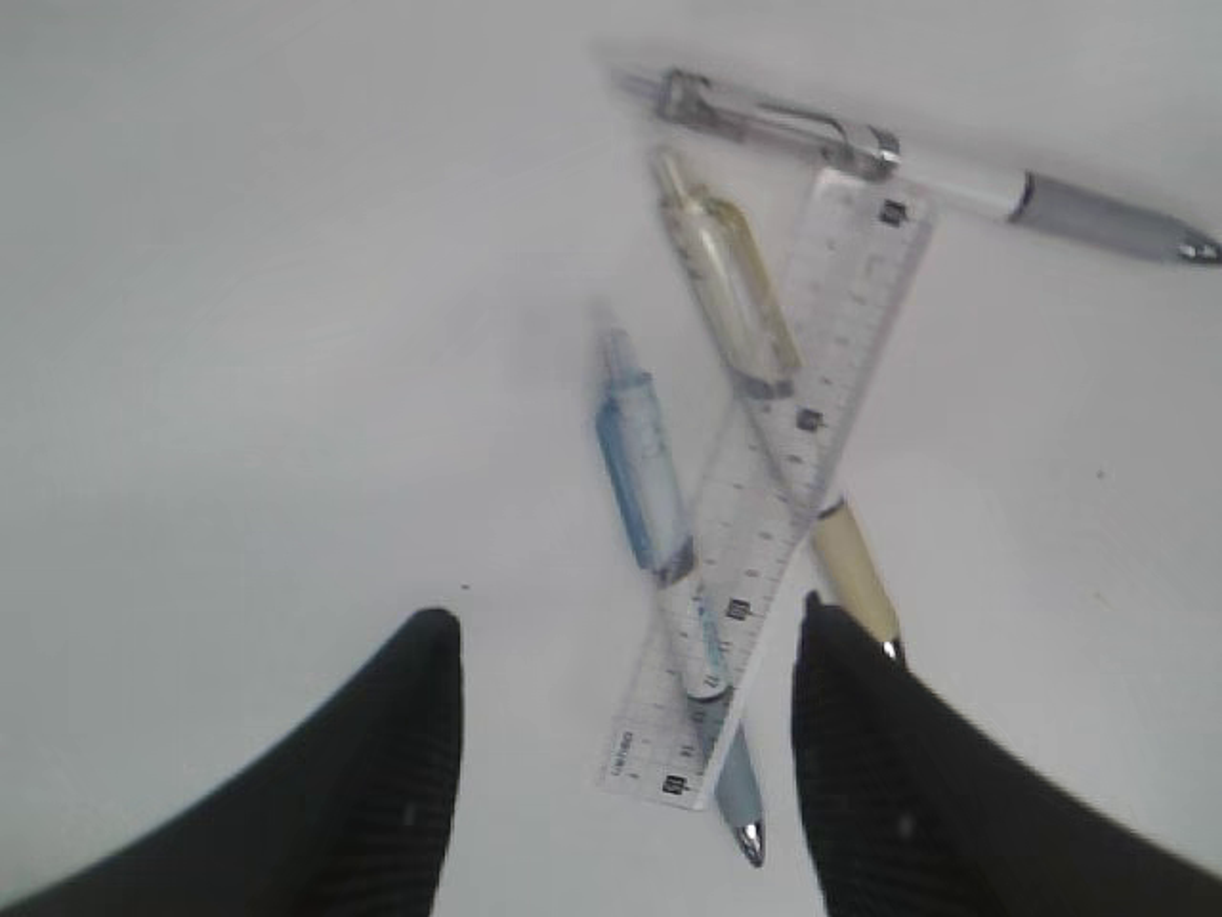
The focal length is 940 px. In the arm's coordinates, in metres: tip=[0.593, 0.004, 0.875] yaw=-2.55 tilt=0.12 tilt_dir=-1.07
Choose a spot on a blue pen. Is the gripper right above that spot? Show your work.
Blue pen: pixel (644, 470)
Going straight down, the gripper lands at: (618, 451)
Gap right in the picture: about 0.006 m
Gap up in the picture: about -0.005 m
Picture right, in the arm's axes = (cos(yaw), sin(yaw)) = (cos(-2.55), sin(-2.55)) = (-0.830, -0.558)
Picture up, in the arm's axes = (-sin(yaw), cos(yaw)) = (0.558, -0.830)
Move = gap right * picture right + gap up * picture up = 0.006 * (-0.830, -0.558) + (-0.005) * (0.558, -0.830) = (-0.008, 0.001) m
Goal = tip + move = (0.593, 0.004) + (-0.008, 0.001) = (0.585, 0.005) m
Length of the move = sqrt((-0.008)^2 + 0.001^2) = 0.008 m
Lined up (within 0.02 m)? 0.008 < 0.02, so yes
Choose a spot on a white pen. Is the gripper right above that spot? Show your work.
White pen: pixel (919, 165)
Going straight down, the gripper lands at: (618, 451)
Gap right in the picture: about 0.067 m
Gap up in the picture: about 0.065 m
Picture right, in the arm's axes = (cos(yaw), sin(yaw)) = (cos(-2.55), sin(-2.55)) = (-0.830, -0.558)
Picture up, in the arm's axes = (-sin(yaw), cos(yaw)) = (0.558, -0.830)
Move = gap right * picture right + gap up * picture up = 0.067 * (-0.830, -0.558) + 0.065 * (0.558, -0.830) = (-0.019, -0.091) m
Goal = tip + move = (0.593, 0.004) + (-0.019, -0.091) = (0.574, -0.087) m
Length of the move = sqrt((-0.019)^2 + (-0.091)^2) = 0.093 m
Lined up (within 0.02 m)? 0.093 >= 0.02, so no
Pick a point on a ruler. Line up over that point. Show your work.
Ruler: pixel (783, 497)
Going straight down, the gripper lands at: (618, 451)
Gap right in the picture: about 0.041 m
Gap up in the picture: about -0.013 m
Picture right, in the arm's axes = (cos(yaw), sin(yaw)) = (cos(-2.55), sin(-2.55)) = (-0.830, -0.558)
Picture up, in the arm's axes = (-sin(yaw), cos(yaw)) = (0.558, -0.830)
Move = gap right * picture right + gap up * picture up = 0.041 * (-0.830, -0.558) + (-0.013) * (0.558, -0.830) = (-0.041, -0.012) m
Goal = tip + move = (0.593, 0.004) + (-0.041, -0.012) = (0.552, -0.008) m
Length of the move = sqrt((-0.041)^2 + (-0.012)^2) = 0.043 m
Lined up to begin with (within 0.02 m)? 0.043 >= 0.02, so no
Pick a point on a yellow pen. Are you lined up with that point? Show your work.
Yellow pen: pixel (732, 287)
Going straight down, the gripper lands at: (618, 451)
Gap right in the picture: about 0.025 m
Gap up in the picture: about 0.039 m
Picture right, in the arm's axes = (cos(yaw), sin(yaw)) = (cos(-2.55), sin(-2.55)) = (-0.830, -0.558)
Picture up, in the arm's axes = (-sin(yaw), cos(yaw)) = (0.558, -0.830)
Move = gap right * picture right + gap up * picture up = 0.025 * (-0.830, -0.558) + 0.039 * (0.558, -0.830) = (0.001, -0.046) m
Goal = tip + move = (0.593, 0.004) + (0.001, -0.046) = (0.594, -0.042) m
Length of the move = sqrt(0.001^2 + (-0.046)^2) = 0.046 m
Lined up (within 0.02 m)? 0.046 >= 0.02, so no
